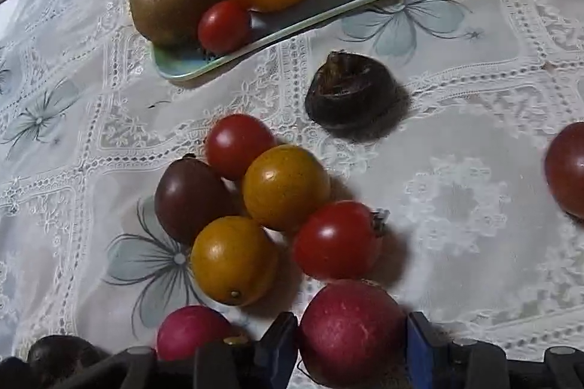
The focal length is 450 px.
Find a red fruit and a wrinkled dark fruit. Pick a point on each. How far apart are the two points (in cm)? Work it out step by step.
Red fruit: pixel (337, 243), depth ≈ 16.9 cm
Wrinkled dark fruit: pixel (353, 90), depth ≈ 20.0 cm
Difference across the image ≈ 6.9 cm
Depth difference = 20.0 − 16.9 = 3.1 cm
Total distance = √(difference across the image² + depth difference²) = √(6.9² + 3.1²) = 7.6 cm
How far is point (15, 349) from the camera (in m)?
0.188
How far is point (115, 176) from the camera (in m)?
0.221
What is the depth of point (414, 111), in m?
0.212
